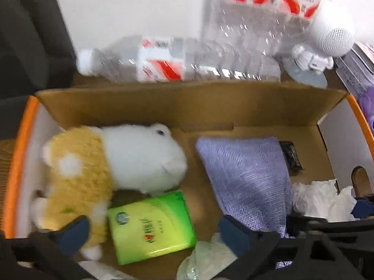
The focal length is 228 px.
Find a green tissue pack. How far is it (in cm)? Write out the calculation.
Location: (151, 226)
Edge pixels: (112, 238), (190, 217)
Size in pixels = √((190 − 112)² + (238 − 217)²) = 81 px
Physical size ≈ 6.6 cm
Distance from the camera = focal length × physical size / size in pixels = 228 × 6.6 / 81 = 18.6 cm
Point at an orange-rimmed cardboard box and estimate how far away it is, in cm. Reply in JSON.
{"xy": [187, 102], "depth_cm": 19.6}
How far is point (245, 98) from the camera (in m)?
0.193
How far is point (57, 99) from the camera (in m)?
0.180
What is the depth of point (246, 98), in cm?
19.3
